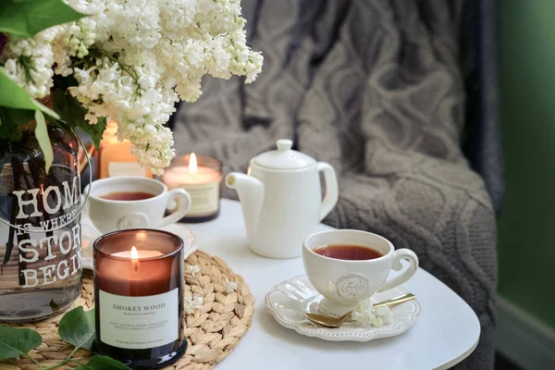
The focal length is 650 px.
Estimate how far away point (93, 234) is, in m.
0.982
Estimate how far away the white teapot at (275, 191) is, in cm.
96.7
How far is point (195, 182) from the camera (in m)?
1.133
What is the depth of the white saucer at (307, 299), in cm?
77.4
